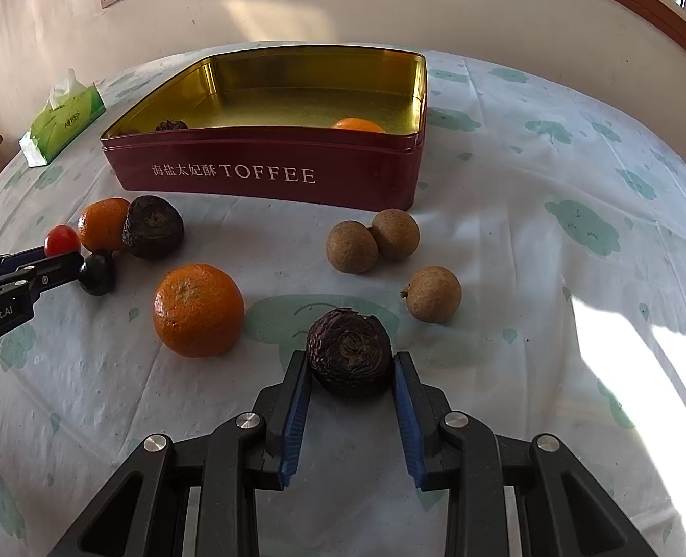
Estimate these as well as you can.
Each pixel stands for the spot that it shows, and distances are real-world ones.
A straight line from point x=503, y=406 to point x=536, y=415 would be 2 centimeters long.
From the viewpoint of this photo, point x=92, y=220 is 14 centimeters away.
Point x=442, y=344 lies at a distance from point x=419, y=245 of about 6 centimeters.
Point x=458, y=86 lies at a distance from point x=92, y=220 of about 37 centimeters.
Seen from the camera, point x=503, y=406 lies at a depth of 11 centimeters.
Relative to the camera, point x=536, y=415 sits at a depth of 11 centimeters.
The camera is separated from point x=442, y=344 by 13 centimeters.
Of point x=125, y=128 and point x=458, y=86, the more distant from the viewpoint is point x=458, y=86.
